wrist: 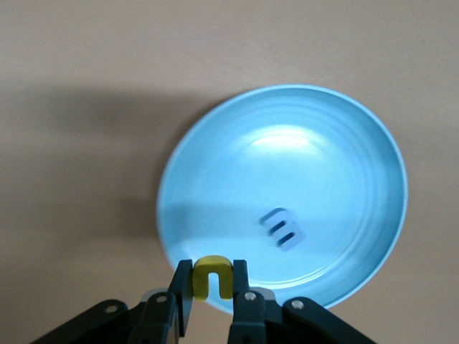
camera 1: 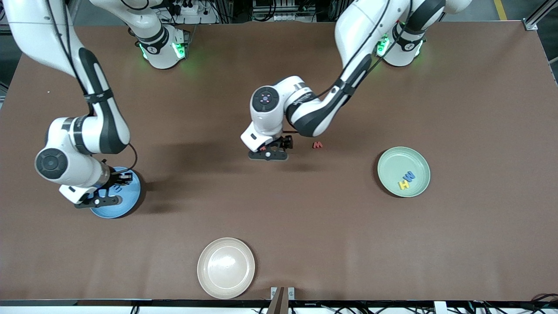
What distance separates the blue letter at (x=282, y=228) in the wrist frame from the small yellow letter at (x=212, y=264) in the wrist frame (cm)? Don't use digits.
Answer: ten centimetres
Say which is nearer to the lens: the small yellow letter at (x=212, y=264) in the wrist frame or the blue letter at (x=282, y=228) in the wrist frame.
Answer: the small yellow letter
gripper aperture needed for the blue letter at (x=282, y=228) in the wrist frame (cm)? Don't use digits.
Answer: three centimetres
